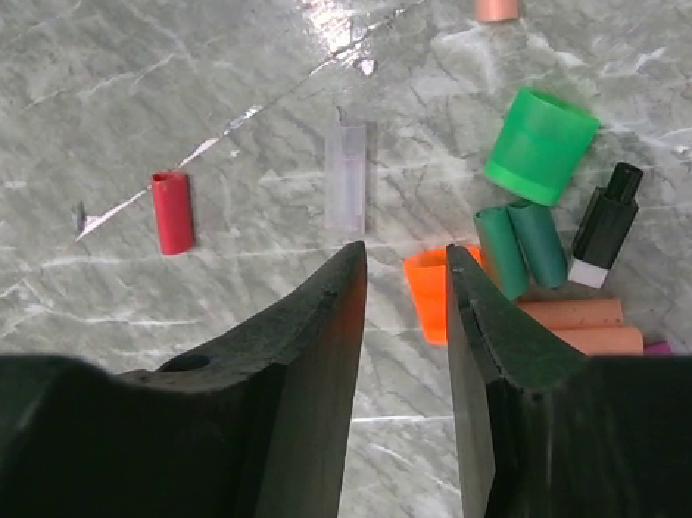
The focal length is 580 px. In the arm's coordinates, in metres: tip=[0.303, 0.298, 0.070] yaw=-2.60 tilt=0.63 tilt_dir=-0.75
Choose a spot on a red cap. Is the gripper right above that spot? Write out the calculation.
Red cap: at (171, 186)
Going straight down, the gripper lands at: (441, 196)
Gap right in the picture ≈ -0.101 m
Gap up in the picture ≈ 0.000 m
Picture right, in the arm's axes = (cos(yaw), sin(yaw)) = (cos(-2.60), sin(-2.60)) = (-0.857, -0.516)
Picture up, in the arm's axes = (-sin(yaw), cos(yaw)) = (0.516, -0.857)
Move = gap right × picture right + gap up × picture up = -0.101 × (-0.857, -0.516) + 0.000 × (0.516, -0.857) = (0.087, 0.052) m
Goal = tip + move = (0.303, 0.298) + (0.087, 0.052) = (0.390, 0.350) m
Length of the move = √(0.087² + 0.052²) = 0.101 m
Lined up (within 0.02 m)? 0.101 ≥ 0.02, so no
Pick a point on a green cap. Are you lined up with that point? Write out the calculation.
Green cap: at (545, 139)
Going straight down, the gripper lands at: (441, 196)
Gap right in the picture ≈ 0.034 m
Gap up in the picture ≈ 0.024 m
Picture right, in the arm's axes = (cos(yaw), sin(yaw)) = (cos(-2.60), sin(-2.60)) = (-0.857, -0.516)
Picture up, in the arm's axes = (-sin(yaw), cos(yaw)) = (0.516, -0.857)
Move = gap right × picture right + gap up × picture up = 0.034 × (-0.857, -0.516) + 0.024 × (0.516, -0.857) = (-0.017, -0.038) m
Goal = tip + move = (0.303, 0.298) + (-0.017, -0.038) = (0.286, 0.260) m
Length of the move = √((-0.017)² + (-0.038)²) = 0.042 m
Lined up (within 0.02 m)? 0.042 ≥ 0.02, so no
